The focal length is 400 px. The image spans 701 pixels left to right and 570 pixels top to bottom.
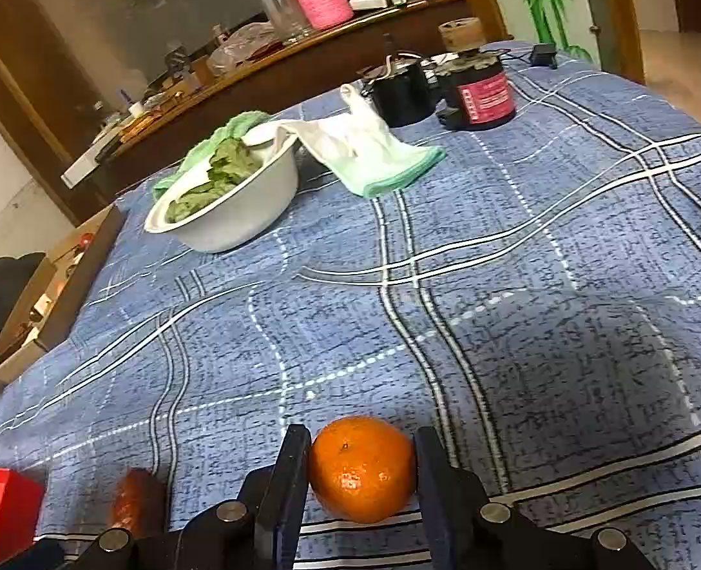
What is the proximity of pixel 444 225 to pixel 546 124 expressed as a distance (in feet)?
0.40

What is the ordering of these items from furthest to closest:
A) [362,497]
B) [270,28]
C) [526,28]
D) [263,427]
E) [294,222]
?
[270,28] → [526,28] → [294,222] → [263,427] → [362,497]

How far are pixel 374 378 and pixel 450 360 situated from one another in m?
0.04

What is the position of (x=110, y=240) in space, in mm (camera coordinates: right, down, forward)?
(-353, -75, 506)

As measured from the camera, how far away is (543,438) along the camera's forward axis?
0.11m

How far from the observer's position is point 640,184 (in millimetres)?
155

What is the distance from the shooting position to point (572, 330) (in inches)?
4.45

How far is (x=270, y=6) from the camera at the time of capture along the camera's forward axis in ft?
2.02

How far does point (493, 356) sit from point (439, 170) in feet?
0.53

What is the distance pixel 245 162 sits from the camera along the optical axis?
0.32m

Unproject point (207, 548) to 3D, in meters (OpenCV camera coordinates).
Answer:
(-0.027, 0.048, 0.058)

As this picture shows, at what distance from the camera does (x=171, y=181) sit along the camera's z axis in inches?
18.65

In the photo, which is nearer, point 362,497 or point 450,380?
point 362,497

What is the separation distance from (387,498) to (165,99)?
1.05m

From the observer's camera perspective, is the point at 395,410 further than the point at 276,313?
No

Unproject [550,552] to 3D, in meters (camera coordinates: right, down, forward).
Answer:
(0.041, 0.053, 0.059)

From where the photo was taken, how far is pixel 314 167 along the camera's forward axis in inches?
13.59

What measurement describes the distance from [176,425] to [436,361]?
0.14 m

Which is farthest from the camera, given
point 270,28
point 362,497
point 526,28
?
point 270,28

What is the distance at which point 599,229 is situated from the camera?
6.06 inches

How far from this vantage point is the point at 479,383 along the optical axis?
137 mm

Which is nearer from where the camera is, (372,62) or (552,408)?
(552,408)

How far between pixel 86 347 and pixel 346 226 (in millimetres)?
269
